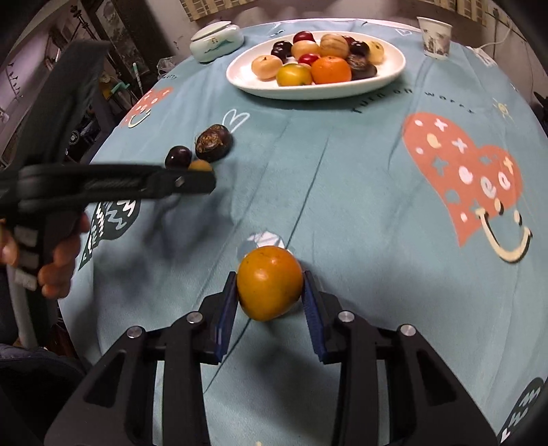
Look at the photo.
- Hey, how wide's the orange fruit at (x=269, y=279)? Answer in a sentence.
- That'd be about 3.5 centimeters.
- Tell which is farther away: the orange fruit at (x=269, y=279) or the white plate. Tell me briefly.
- Looks like the white plate.
